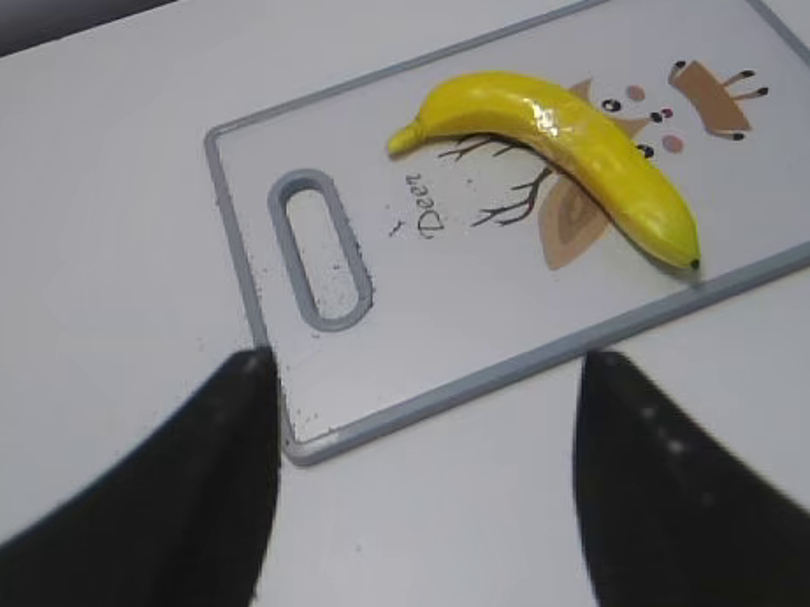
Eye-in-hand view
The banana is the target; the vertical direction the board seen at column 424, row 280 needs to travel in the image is up.
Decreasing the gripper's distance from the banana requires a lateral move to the right.
